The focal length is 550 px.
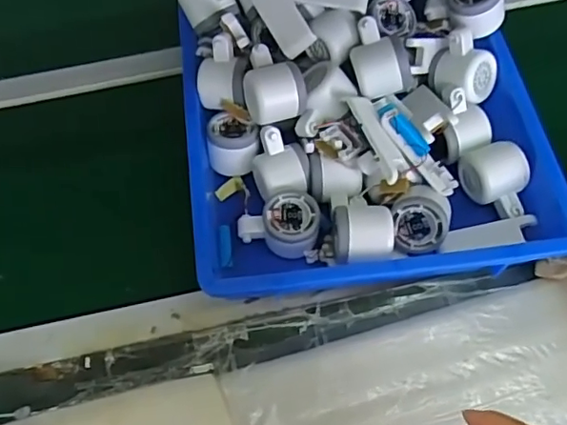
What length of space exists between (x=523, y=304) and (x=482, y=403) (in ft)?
0.35

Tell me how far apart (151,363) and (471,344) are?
1.037ft

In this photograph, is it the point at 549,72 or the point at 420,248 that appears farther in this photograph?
the point at 549,72

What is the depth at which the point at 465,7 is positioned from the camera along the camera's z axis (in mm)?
613

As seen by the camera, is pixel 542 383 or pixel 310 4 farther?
pixel 310 4

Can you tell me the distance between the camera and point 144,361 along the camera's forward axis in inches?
21.56

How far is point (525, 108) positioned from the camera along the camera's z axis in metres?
0.59

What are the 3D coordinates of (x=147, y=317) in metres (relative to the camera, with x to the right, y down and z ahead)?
(-0.141, 0.109, 0.563)

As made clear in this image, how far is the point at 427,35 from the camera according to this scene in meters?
0.63

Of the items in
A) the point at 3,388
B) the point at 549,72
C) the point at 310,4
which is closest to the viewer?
the point at 3,388

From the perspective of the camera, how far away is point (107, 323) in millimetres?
568

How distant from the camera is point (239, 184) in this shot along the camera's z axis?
62.5cm

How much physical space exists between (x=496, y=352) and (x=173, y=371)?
31.5cm

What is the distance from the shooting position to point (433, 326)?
0.56 metres

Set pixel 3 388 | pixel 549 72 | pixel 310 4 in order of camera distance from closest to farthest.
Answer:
pixel 3 388, pixel 310 4, pixel 549 72

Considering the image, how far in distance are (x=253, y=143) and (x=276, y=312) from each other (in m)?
0.18

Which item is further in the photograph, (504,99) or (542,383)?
(504,99)

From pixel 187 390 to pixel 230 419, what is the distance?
0.163 ft

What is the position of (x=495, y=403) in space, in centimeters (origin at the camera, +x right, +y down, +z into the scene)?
(19.8, 17.9, 52.7)

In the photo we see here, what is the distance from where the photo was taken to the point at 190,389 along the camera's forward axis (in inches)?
20.58

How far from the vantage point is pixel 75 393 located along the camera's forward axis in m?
0.53

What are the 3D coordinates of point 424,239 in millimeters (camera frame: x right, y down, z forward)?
(140, 27, 556)

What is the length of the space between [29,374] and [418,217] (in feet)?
1.35
